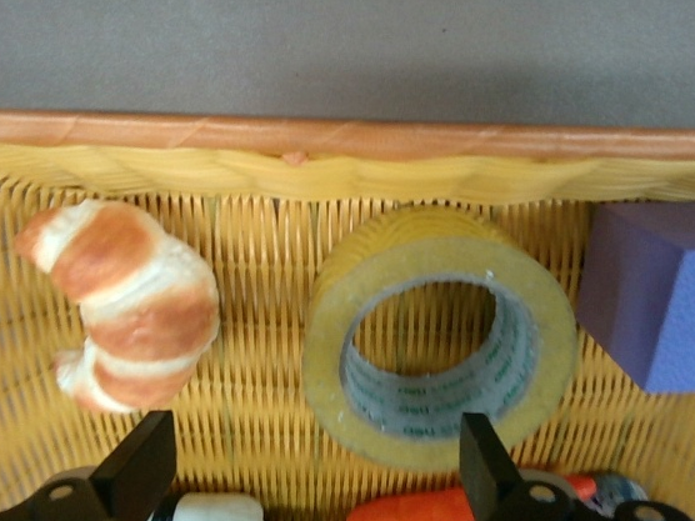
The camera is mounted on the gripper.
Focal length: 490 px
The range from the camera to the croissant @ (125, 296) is 18.6 centimeters.
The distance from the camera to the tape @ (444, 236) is 17.8 centimeters.
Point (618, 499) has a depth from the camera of 25.9 centimeters.
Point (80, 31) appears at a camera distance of 20.3 centimeters.
